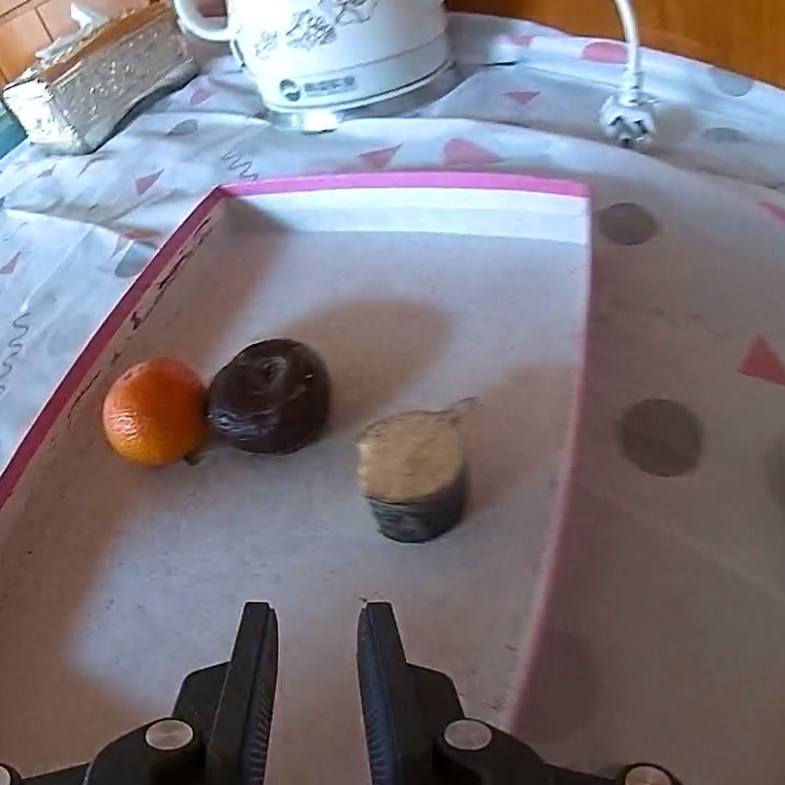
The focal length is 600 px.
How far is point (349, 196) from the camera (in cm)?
26.0
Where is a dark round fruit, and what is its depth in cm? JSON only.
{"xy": [266, 403], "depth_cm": 19.2}
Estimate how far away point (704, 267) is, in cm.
20.6
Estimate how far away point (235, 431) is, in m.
0.195
